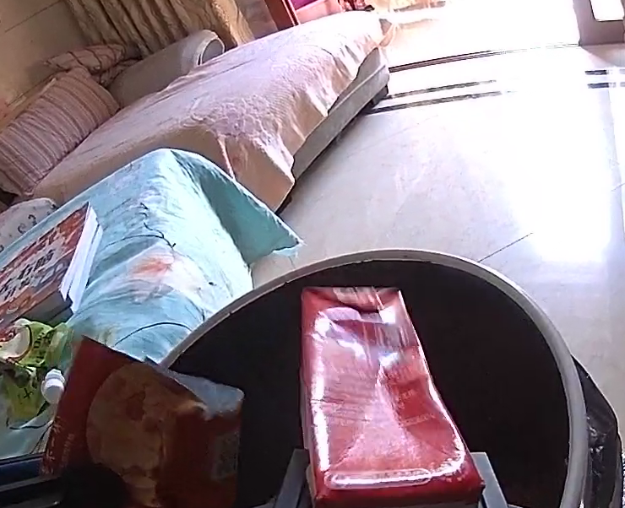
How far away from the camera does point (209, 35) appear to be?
2.301 m

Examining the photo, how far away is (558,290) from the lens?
33.16 inches

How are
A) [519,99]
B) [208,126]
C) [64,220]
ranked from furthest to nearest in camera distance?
[519,99] → [208,126] → [64,220]

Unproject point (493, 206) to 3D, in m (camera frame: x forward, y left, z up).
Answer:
(1.139, -0.410, 0.116)

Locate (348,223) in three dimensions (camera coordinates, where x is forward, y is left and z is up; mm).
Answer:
(1336, -91, 79)

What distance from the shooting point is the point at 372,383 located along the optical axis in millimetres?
114

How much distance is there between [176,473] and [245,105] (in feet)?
4.389

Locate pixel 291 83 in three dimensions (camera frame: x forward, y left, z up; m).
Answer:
(1.500, 0.071, 0.512)

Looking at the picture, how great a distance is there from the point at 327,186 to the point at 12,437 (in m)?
1.310

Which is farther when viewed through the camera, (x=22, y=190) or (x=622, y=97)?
(x=22, y=190)

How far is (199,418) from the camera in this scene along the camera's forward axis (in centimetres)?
15.3

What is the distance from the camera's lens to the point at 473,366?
0.214 meters

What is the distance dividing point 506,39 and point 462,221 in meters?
1.461

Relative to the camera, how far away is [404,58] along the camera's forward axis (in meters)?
2.387

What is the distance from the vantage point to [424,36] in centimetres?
264.0

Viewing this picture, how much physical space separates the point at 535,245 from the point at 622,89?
831 millimetres

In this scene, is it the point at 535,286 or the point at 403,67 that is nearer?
the point at 535,286

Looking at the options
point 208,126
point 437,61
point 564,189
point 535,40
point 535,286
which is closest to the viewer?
point 535,286

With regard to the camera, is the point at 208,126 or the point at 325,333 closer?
the point at 325,333

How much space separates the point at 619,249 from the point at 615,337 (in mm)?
230

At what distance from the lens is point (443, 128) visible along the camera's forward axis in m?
1.580

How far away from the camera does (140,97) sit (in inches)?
93.40

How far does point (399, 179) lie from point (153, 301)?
1137 millimetres
